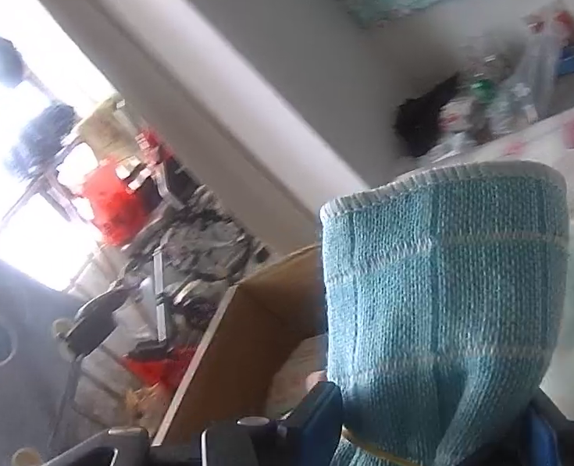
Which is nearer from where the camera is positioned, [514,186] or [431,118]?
[514,186]

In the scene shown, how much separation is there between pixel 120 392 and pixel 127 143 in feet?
3.888

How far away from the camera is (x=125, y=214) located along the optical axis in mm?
2294

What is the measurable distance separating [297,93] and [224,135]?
0.289 metres

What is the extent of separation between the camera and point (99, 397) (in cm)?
252.3

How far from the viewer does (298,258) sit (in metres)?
0.591

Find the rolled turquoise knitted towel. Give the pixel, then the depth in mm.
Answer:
(443, 321), 111 mm

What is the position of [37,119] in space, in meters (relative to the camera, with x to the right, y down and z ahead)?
(-1.146, -0.504, 2.433)

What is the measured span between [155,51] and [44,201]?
1242 mm

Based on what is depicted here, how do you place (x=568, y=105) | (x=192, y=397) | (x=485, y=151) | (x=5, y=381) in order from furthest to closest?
1. (x=5, y=381)
2. (x=568, y=105)
3. (x=485, y=151)
4. (x=192, y=397)

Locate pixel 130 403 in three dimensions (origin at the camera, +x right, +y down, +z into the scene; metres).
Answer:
(-0.708, 0.720, 2.400)

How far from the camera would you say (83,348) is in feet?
7.109

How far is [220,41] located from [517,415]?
5.512 ft

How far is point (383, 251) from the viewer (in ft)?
0.399

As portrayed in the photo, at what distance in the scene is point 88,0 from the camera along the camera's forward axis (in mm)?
1704

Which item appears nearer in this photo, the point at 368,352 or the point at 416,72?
the point at 368,352

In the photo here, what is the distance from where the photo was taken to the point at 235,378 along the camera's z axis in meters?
0.581

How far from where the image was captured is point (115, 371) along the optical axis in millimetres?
2595
